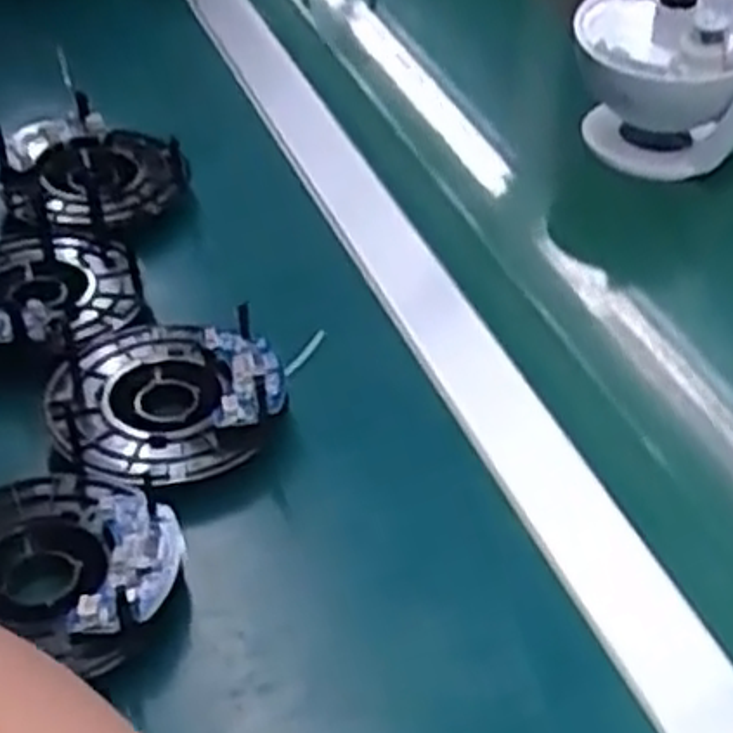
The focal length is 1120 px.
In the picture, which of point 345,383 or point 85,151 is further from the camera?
point 85,151

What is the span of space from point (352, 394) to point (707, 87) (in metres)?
0.296

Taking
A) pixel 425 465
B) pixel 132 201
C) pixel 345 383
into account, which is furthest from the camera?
pixel 132 201

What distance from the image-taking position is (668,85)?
66.0 centimetres

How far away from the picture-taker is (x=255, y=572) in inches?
17.72

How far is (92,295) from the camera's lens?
0.559 meters

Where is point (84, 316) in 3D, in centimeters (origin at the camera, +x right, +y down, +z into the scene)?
(-13.2, -2.3, 54.7)

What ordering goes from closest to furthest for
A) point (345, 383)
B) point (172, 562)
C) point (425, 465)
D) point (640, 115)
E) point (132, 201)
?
point (172, 562) < point (425, 465) < point (345, 383) < point (132, 201) < point (640, 115)

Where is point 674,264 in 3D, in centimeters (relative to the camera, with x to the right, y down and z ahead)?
(20.1, -6.6, 72.5)

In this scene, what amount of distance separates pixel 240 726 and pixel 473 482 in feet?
0.445

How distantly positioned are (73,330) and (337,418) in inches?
5.17

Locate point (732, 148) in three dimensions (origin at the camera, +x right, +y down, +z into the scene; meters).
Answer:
(0.223, -0.133, 0.684)

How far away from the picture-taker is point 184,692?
40.1cm

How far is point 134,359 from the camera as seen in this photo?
0.522m

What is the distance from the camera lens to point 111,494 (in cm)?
45.4

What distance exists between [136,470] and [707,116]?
0.402 m

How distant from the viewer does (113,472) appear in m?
0.472

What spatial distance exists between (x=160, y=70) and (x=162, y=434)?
43.8 cm

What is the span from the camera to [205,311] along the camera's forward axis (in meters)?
0.552

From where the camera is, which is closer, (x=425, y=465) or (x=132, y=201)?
(x=425, y=465)

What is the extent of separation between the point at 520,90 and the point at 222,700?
1090 mm

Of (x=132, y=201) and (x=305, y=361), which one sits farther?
(x=132, y=201)

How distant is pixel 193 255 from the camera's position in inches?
24.12
